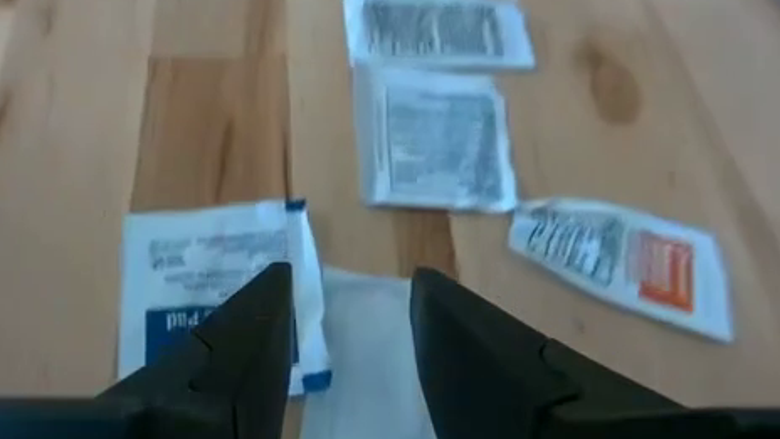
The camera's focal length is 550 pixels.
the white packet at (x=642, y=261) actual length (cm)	6.2
